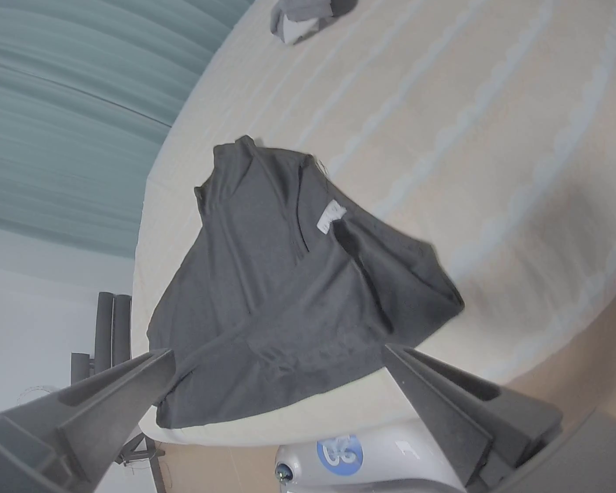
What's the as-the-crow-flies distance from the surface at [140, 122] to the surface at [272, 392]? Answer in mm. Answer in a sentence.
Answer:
The real-world distance between the surface at [140, 122] and the surface at [272, 392] is approximately 1771 millimeters.
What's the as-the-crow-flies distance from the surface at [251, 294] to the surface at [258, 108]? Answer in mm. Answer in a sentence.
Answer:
The real-world distance between the surface at [251, 294] and the surface at [258, 108] is approximately 337 millimeters.
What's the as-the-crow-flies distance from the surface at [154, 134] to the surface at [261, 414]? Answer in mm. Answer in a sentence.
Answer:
The real-world distance between the surface at [154, 134] and the surface at [261, 414] is approximately 1779 millimeters.
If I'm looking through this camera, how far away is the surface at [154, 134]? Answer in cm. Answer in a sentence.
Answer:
The range from the camera to the surface at [154, 134] is 128 centimeters.
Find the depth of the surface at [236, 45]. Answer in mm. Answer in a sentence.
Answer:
From the viewpoint of this photo, the surface at [236, 45] is 638 millimeters away.
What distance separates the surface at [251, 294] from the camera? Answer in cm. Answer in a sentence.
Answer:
Seen from the camera, the surface at [251, 294] lies at a depth of 27 centimeters.
